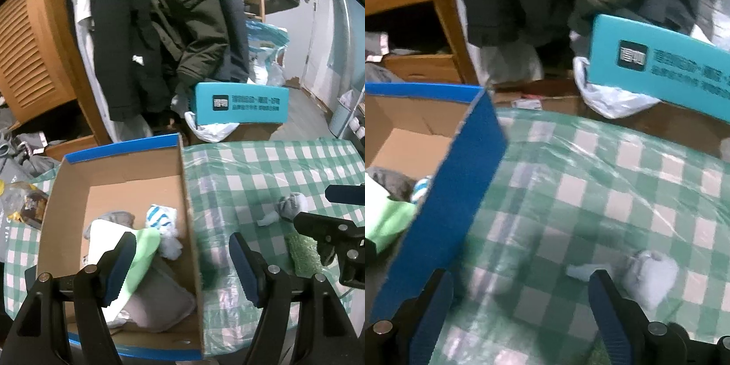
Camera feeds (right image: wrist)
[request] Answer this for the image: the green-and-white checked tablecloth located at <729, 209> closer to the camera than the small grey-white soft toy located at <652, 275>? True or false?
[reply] false
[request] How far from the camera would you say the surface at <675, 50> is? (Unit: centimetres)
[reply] About 38.4 centimetres.
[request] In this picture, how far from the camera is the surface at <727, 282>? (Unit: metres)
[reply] Looks like 0.262 metres.
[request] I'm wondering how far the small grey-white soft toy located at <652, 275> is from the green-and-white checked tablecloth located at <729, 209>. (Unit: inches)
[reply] 6.5 inches or so.
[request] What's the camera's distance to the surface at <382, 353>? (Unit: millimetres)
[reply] The surface at <382, 353> sits about 54 millimetres away.
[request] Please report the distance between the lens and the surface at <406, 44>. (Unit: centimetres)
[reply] 85.6 centimetres.
